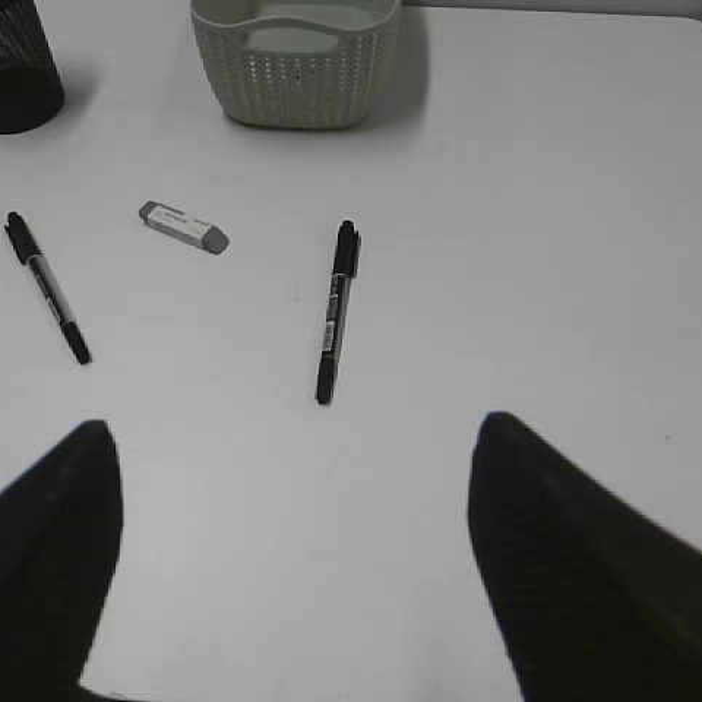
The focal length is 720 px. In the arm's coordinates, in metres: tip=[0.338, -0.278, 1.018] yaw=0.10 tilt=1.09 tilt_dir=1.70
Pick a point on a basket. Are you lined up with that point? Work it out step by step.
Basket: pixel (297, 65)
Going straight down, the gripper lands: below the picture
Error right in the picture ≈ -0.004 m
Error up in the picture ≈ 0.385 m
Picture right, in the arm's axes = (cos(yaw), sin(yaw)) = (cos(0.10), sin(0.10)) = (0.995, 0.100)
Picture up, in the arm's axes = (-sin(yaw), cos(yaw)) = (-0.100, 0.995)
Move = error right · picture right + error up · picture up = -0.004 · (0.995, 0.100) + 0.385 · (-0.100, 0.995) = (-0.042, 0.383) m
New position = tip + move = (0.338, -0.278) + (-0.042, 0.383) = (0.296, 0.105) m
Distance to move = √((-0.042)² + 0.383²) = 0.385 m
Lined up (within 0.02 m)? 0.385 ≥ 0.02, so no
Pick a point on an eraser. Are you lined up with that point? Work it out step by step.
Eraser: pixel (161, 218)
Going straight down, the gripper lands: below the picture
Error right in the picture ≈ -0.098 m
Error up in the picture ≈ 0.298 m
Picture right, in the arm's axes = (cos(yaw), sin(yaw)) = (cos(0.10), sin(0.10)) = (0.995, 0.100)
Picture up, in the arm's axes = (-sin(yaw), cos(yaw)) = (-0.100, 0.995)
Move = error right · picture right + error up · picture up = -0.098 · (0.995, 0.100) + 0.298 · (-0.100, 0.995) = (-0.127, 0.287) m
New position = tip + move = (0.338, -0.278) + (-0.127, 0.287) = (0.211, 0.009) m
Distance to move = √((-0.127)² + 0.287²) = 0.314 m
Lined up (within 0.02 m)? 0.314 ≥ 0.02, so no
